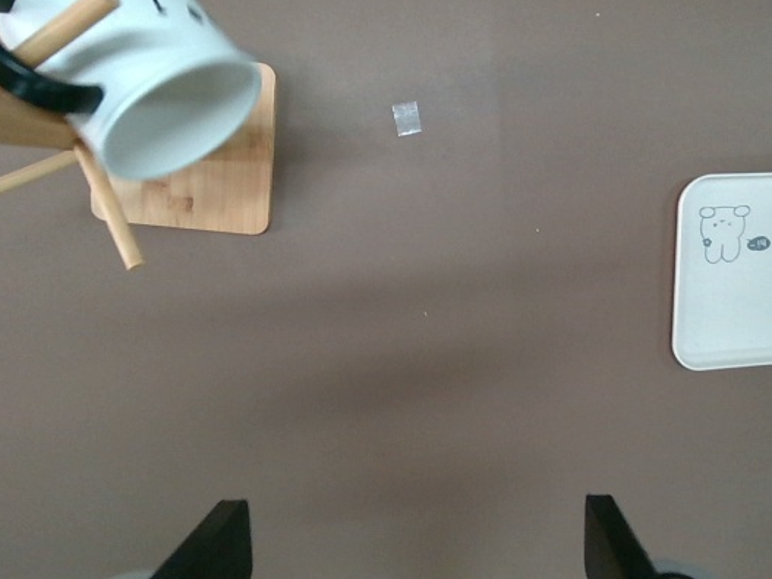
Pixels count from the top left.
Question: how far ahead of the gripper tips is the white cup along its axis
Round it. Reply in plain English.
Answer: The white cup is 14 centimetres ahead.

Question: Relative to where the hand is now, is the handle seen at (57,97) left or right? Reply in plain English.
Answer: Left for the handle seen at (57,97).

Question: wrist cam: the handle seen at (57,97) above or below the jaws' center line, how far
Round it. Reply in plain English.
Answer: Moving 14 centimetres up aligns it.

